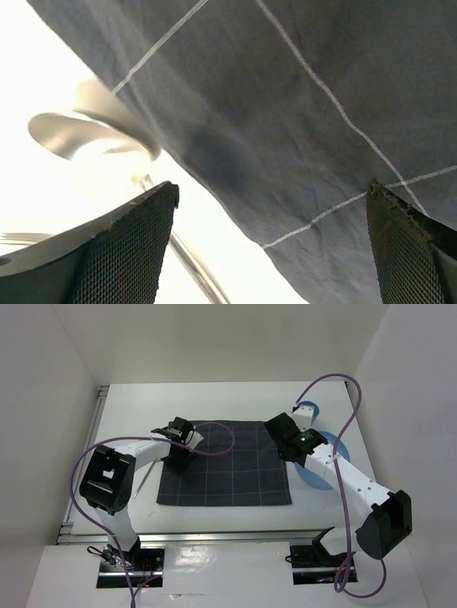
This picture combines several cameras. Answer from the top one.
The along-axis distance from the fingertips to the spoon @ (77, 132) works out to 0.019 meters.
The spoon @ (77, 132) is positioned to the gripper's left.
